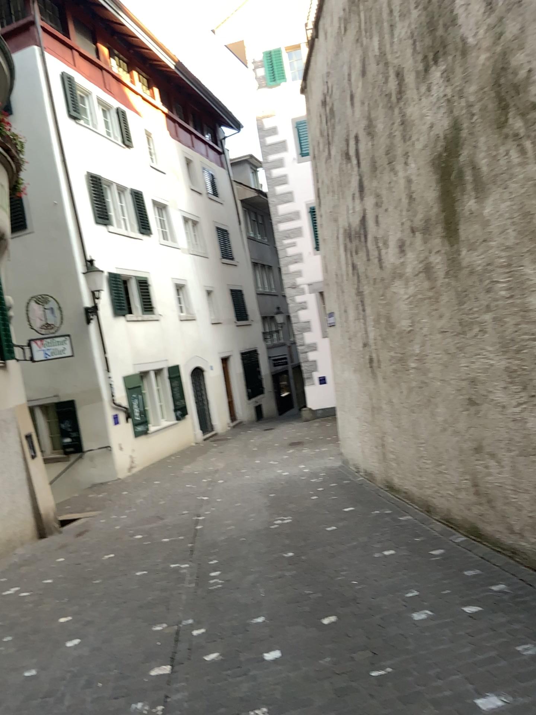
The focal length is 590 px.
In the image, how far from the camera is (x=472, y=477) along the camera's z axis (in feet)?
14.0

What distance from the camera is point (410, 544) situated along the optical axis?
188 inches

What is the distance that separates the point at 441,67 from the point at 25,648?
15.8 ft

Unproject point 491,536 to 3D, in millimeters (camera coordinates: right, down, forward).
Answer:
(1528, 1269, 4043)

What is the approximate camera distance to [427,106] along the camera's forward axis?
4.34m

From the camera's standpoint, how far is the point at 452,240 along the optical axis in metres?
4.10

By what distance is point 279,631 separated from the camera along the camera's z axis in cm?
356

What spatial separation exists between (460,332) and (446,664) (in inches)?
86.5

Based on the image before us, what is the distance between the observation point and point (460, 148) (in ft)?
12.4

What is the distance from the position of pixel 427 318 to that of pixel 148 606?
315 centimetres

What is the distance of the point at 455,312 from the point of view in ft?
13.9

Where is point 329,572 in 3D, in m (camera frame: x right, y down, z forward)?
(0.47, 1.69, 4.50)

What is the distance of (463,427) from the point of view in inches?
169

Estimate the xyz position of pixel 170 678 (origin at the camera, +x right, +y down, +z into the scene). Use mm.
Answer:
(-522, 1780, 3217)

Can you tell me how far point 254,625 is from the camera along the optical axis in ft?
12.3

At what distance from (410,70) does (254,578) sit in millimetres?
4183
